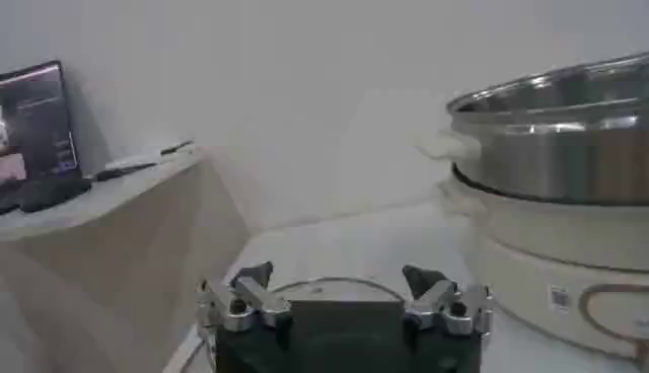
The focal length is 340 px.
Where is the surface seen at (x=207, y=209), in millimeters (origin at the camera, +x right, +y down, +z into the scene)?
(-273, 43, 774)

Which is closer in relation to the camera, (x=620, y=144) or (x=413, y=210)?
(x=620, y=144)

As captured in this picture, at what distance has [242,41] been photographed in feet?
2.197

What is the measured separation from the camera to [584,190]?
0.809ft

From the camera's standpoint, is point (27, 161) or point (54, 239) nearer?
point (27, 161)

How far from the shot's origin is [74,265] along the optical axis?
0.867 metres

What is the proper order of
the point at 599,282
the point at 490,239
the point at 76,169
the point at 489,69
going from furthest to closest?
1. the point at 76,169
2. the point at 489,69
3. the point at 490,239
4. the point at 599,282

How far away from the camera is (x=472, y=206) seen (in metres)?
0.339

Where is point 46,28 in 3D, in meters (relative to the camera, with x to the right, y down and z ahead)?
(-0.609, -0.353, 0.726)

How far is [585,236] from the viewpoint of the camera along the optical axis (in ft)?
0.862

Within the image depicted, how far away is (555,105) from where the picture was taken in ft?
1.454

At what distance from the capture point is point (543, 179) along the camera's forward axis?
0.267 m

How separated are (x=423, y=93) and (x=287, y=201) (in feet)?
1.171

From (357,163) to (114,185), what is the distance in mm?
447

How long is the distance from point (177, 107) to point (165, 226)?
0.283 metres

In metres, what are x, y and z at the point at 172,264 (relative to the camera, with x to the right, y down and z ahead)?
(-0.374, 0.180, 0.818)

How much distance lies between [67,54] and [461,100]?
2.712 feet

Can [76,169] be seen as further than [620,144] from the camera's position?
Yes

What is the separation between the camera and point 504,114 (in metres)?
0.276

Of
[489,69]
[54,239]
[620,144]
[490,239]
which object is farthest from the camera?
[54,239]

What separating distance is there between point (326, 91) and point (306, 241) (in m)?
0.300

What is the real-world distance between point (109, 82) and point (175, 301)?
21.20 inches

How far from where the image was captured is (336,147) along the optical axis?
695 millimetres
